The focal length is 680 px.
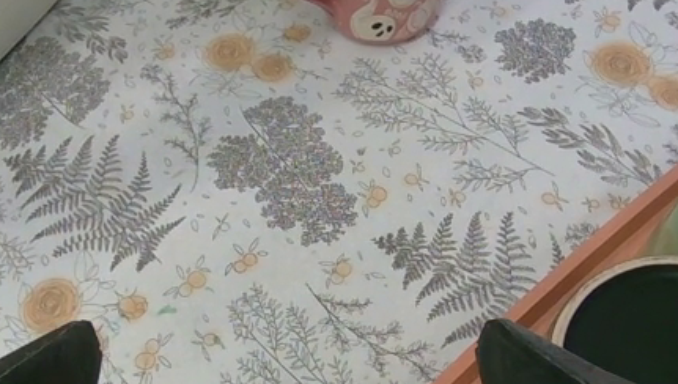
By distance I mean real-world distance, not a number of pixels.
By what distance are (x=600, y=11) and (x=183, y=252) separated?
1.168 feet

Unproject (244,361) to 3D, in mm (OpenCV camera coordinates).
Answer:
(-57, 102, 400)

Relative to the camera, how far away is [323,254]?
43.6 cm

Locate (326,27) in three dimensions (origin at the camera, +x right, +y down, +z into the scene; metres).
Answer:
(-0.011, -0.128, 0.549)

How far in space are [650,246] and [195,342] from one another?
26.4 centimetres

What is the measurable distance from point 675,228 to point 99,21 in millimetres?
465

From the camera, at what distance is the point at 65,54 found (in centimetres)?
55.7

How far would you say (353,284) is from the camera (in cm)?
42.3

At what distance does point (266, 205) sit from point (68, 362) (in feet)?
1.104

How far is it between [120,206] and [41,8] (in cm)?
21.8

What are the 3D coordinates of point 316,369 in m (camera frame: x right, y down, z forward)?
(-0.013, 0.104, 0.394)

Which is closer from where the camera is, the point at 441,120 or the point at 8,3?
the point at 441,120

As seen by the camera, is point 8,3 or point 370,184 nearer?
point 370,184

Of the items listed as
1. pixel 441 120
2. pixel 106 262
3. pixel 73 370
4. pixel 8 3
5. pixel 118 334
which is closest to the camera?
pixel 73 370

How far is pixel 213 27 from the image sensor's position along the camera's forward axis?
22.02 inches

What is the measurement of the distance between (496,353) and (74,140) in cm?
43.8

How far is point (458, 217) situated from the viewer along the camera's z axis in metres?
0.444

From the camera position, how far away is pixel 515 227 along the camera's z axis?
43.8 centimetres

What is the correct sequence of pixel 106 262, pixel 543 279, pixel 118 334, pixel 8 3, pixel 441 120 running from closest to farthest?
pixel 543 279 < pixel 118 334 < pixel 106 262 < pixel 441 120 < pixel 8 3

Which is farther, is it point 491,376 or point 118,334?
point 118,334

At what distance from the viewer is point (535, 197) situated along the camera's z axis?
0.449m

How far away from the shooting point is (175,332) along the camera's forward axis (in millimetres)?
413

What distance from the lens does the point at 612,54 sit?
51.0 centimetres
